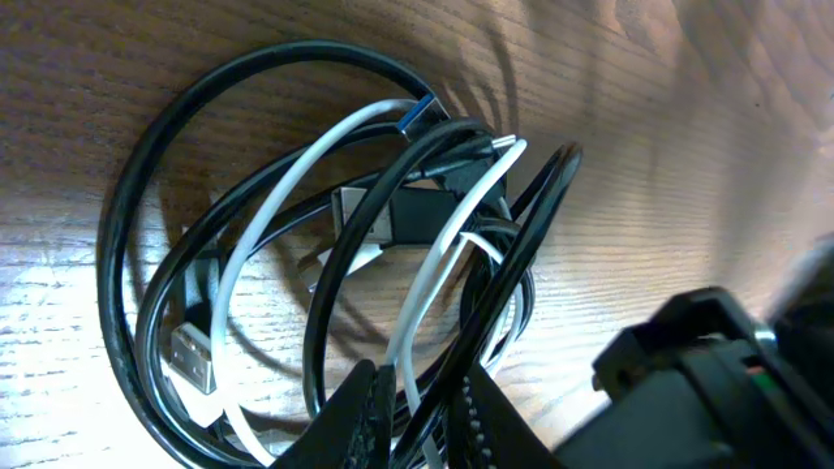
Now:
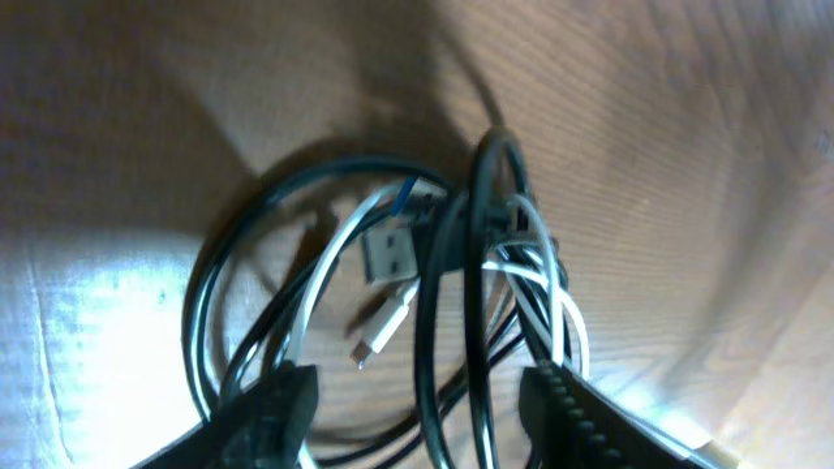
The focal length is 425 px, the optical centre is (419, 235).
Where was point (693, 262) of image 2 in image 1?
[696, 237]
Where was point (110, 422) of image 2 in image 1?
out of view
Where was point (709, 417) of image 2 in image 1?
hidden
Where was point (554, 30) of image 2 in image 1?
out of view
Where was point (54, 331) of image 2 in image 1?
out of view
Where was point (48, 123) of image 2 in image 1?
out of view
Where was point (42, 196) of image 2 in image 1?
out of view
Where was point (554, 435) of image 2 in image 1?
on the gripper
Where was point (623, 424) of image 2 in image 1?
on the gripper
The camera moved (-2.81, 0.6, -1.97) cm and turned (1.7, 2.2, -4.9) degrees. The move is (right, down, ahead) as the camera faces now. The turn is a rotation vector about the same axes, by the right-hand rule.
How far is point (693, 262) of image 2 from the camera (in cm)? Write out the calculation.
In image 1: (696, 237)
Lens distortion: small
With the camera's turn undone = (696, 237) rotated by (-1.7, -2.2, 4.9) degrees = (672, 272)
Parallax in x = 672 - 693 = -21 px
Pixels from centre = 672 - 419 = 253 px
Depth = (focal length × move right - pixels from centre × move ahead) / parallax = (425 × (-2.81) - 253 × (-1.97)) / (-21) = (-1194.25 - (-498.41)) / (-21) = -695.84 / (-21) = 33.1 cm
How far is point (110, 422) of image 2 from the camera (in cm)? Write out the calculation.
In image 1: out of view, so can't triangulate
Estimated depth ≈ 10.9 cm
